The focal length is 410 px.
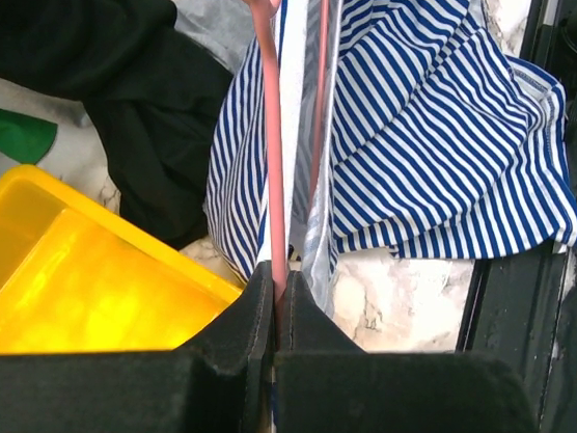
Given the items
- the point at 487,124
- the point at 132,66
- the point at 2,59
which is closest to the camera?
the point at 2,59

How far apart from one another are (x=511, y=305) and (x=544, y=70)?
0.234m

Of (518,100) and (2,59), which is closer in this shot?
(2,59)

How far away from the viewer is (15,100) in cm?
31.3

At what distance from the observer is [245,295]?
111 millimetres

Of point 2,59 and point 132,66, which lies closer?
point 2,59

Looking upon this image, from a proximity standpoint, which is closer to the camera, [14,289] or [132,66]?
[132,66]

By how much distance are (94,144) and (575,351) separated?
0.452 metres

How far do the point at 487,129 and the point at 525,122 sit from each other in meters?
0.035

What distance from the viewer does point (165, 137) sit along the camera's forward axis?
329mm

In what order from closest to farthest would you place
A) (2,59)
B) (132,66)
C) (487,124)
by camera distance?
(2,59) → (132,66) → (487,124)

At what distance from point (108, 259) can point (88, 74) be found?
151mm

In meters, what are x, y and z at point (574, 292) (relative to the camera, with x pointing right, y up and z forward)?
(0.236, -0.062, 0.321)

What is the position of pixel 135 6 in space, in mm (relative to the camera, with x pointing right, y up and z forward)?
(-113, 155, 307)

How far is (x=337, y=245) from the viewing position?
1.108 ft

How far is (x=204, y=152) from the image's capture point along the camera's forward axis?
333 mm

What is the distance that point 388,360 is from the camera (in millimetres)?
32

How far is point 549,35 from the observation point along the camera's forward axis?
0.400m

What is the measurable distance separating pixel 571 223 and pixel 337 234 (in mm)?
182

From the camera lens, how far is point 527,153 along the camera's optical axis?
346 millimetres

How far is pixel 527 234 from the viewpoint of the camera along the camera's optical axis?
12.51 inches

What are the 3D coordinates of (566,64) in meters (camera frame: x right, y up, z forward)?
(0.269, 0.147, 0.384)

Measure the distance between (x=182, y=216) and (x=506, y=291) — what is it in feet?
0.902
